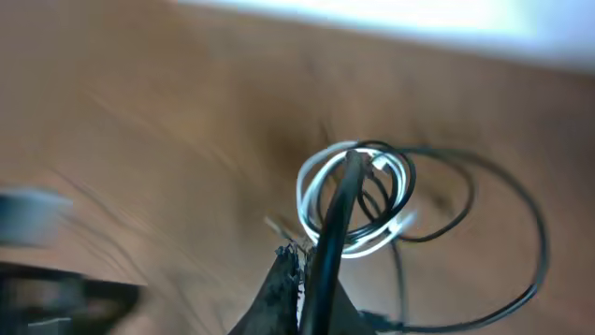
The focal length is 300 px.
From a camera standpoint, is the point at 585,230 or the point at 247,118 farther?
the point at 247,118

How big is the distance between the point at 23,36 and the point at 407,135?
80.4 centimetres

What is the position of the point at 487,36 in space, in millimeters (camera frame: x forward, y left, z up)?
(466, -294, 203)

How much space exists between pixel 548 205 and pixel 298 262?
45.2cm

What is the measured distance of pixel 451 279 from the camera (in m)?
0.41

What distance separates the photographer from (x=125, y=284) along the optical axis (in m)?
0.25

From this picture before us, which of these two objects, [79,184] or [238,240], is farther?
[79,184]

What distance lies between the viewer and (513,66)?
457mm

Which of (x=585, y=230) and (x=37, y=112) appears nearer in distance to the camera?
(x=585, y=230)

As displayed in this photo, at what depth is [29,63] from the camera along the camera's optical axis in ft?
2.12

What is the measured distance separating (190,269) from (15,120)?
542 mm

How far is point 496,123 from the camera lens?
0.44 metres

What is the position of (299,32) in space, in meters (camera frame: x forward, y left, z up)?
(0.604, -0.004, 0.270)

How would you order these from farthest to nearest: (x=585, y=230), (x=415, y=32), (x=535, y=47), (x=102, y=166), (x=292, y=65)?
(x=102, y=166) → (x=292, y=65) → (x=415, y=32) → (x=535, y=47) → (x=585, y=230)

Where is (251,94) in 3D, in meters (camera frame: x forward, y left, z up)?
(0.597, 0.091, 0.143)

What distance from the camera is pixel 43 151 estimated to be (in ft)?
2.38

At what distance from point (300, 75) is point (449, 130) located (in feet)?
0.91

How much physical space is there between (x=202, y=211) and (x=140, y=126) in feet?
0.88

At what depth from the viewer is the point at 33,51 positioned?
0.65 meters

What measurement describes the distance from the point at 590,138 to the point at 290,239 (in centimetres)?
43.6

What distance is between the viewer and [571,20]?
1.270 ft

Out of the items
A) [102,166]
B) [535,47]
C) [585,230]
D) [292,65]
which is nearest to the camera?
[585,230]

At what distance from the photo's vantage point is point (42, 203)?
9.11 inches
